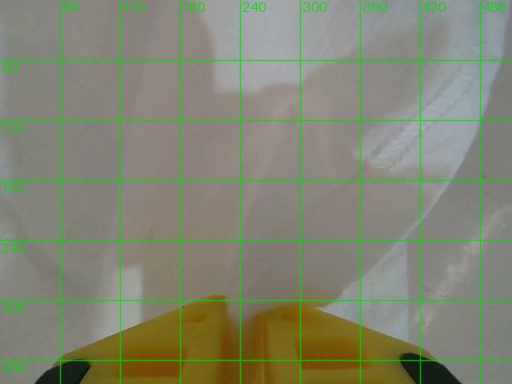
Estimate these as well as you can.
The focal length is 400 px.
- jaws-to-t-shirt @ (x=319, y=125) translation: 0.02m to the right; 0.03m up; 0.06m forward.
